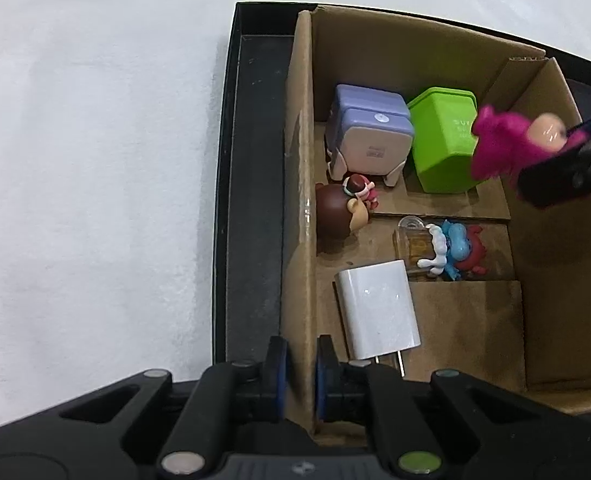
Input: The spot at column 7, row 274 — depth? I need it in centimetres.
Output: 22.8
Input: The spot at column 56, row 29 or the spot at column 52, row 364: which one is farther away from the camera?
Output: spot at column 56, row 29
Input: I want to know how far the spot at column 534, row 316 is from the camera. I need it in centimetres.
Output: 22.1
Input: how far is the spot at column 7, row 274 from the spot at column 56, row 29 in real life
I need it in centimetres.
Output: 25.9
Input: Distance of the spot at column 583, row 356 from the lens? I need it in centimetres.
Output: 17.1
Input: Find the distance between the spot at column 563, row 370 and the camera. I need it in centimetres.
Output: 18.5
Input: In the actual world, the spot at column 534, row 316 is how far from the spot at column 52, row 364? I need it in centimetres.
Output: 30.6
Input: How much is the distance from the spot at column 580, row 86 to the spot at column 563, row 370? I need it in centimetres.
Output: 33.3
